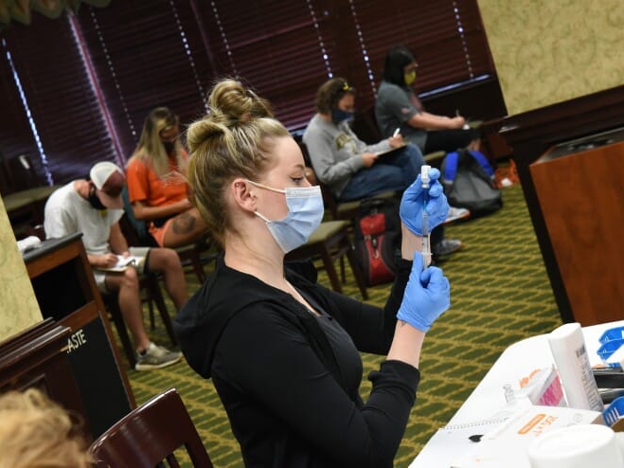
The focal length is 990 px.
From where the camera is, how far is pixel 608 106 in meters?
3.89

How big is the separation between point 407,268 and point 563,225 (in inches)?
67.7

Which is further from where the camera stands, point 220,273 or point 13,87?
point 13,87

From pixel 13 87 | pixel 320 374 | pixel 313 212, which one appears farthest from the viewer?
pixel 13 87

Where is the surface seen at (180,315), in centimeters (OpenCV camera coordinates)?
(-26, 16, 193)

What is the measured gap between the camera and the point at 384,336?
2259mm

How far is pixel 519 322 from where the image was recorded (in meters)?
4.62

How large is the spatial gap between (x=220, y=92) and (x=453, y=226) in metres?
5.37

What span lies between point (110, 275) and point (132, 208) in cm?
121

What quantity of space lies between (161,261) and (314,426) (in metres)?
4.36

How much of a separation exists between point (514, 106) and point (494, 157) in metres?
5.32

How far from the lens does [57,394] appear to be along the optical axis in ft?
10.7

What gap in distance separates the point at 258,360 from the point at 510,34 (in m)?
2.62

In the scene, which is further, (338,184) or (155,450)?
(338,184)

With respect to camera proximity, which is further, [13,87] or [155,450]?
[13,87]

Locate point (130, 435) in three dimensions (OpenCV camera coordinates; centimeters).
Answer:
(-35, 39, 188)

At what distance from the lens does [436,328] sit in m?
5.01

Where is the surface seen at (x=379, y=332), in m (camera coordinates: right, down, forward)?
(0.15, 0.22, 2.26)

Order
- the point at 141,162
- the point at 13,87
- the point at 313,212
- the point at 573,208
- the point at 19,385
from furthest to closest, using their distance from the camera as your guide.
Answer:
the point at 13,87
the point at 141,162
the point at 573,208
the point at 19,385
the point at 313,212

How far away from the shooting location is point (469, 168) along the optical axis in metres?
7.46

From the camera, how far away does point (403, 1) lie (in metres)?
9.54

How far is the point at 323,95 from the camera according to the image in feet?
20.9

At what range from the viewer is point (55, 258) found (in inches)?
175
